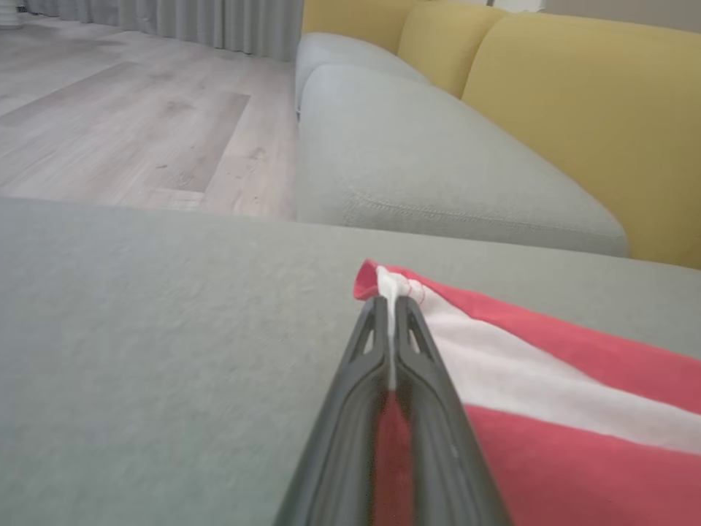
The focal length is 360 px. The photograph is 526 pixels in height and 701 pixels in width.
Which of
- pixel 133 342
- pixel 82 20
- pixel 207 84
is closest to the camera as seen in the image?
pixel 133 342

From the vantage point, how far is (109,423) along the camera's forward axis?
0.152m

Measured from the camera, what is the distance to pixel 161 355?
0.183 m

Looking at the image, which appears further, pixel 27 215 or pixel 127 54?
pixel 127 54

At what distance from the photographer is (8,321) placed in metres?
0.188

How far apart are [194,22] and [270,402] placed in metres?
3.649

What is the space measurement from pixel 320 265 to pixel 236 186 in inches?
38.67

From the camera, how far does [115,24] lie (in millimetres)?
2949

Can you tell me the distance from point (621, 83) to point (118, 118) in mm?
1621

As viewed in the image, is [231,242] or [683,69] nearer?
[231,242]

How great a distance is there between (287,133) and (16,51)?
1526 mm

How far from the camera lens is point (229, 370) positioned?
180 mm

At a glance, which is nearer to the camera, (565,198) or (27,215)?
(27,215)

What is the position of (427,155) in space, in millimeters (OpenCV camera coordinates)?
(130, -180, 594)

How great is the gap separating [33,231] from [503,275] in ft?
1.148

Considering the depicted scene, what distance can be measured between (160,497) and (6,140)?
57.84 inches

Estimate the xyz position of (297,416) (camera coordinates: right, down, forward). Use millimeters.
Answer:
(-24, 71, 164)

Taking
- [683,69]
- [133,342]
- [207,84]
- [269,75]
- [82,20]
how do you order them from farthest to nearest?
[82,20] → [269,75] → [207,84] → [683,69] → [133,342]

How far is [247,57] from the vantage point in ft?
9.739

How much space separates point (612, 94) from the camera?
709mm

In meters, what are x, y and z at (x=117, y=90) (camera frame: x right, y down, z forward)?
(-1.031, -0.770, 1.701)

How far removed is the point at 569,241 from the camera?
54.4 centimetres

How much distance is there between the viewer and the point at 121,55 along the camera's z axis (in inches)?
88.47
